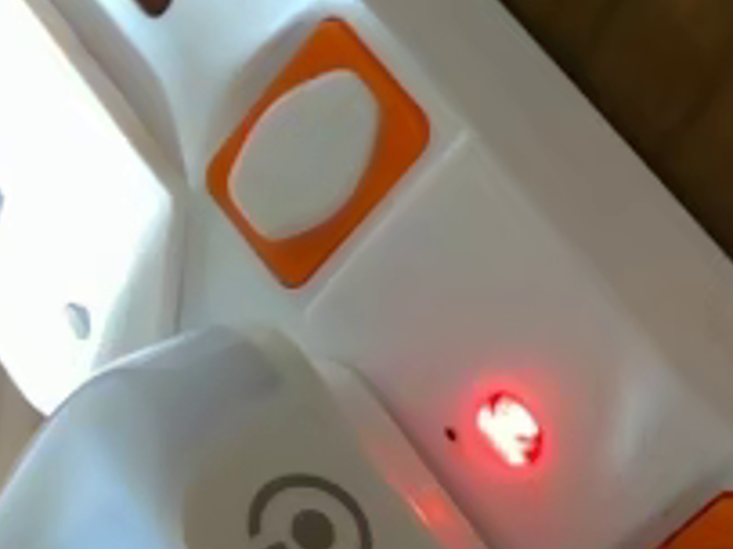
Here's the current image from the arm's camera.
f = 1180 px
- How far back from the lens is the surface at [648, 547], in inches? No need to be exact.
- 4 in
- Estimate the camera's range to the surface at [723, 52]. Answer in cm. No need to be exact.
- 10 cm
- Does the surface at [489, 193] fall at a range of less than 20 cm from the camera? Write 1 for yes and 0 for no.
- 1
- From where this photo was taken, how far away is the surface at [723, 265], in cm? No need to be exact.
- 10 cm
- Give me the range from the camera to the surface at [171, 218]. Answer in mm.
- 121 mm
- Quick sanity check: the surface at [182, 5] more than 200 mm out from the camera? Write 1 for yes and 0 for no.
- 0
